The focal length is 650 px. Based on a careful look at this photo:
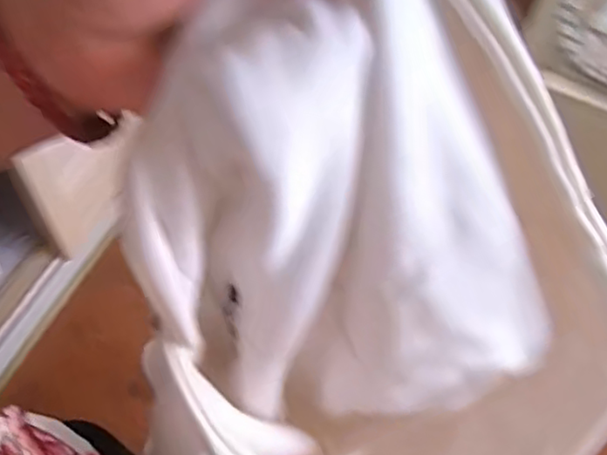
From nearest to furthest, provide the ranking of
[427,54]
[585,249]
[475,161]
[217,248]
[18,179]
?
[427,54] < [475,161] < [585,249] < [217,248] < [18,179]

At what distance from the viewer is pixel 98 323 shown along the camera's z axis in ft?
4.09

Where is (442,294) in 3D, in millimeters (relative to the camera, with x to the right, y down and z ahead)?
(51, 24, 242)

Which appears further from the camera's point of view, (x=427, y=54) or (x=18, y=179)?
(x=18, y=179)

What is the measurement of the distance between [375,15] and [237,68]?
0.04m

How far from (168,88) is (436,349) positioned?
146 millimetres

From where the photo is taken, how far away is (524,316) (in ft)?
0.84

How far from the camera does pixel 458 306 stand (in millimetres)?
246

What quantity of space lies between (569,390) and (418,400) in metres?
0.07

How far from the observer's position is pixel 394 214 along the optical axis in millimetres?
221

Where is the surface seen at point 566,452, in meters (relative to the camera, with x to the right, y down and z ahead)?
(0.114, 0.098, 0.293)

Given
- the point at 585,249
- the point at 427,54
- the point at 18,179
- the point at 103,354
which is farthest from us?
the point at 103,354

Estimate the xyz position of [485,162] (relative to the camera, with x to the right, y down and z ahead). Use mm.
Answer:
(60, -22, 216)

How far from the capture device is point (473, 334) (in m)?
0.26

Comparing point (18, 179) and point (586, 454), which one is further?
point (18, 179)

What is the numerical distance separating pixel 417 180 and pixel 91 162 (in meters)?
1.02

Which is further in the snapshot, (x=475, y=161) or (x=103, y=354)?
(x=103, y=354)

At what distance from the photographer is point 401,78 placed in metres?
0.19

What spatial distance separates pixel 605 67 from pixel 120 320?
0.97 meters

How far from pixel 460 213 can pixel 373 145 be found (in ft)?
0.14

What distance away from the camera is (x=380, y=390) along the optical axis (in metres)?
0.30

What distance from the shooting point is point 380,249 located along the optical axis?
0.23 m

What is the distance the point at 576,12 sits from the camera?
1.14m
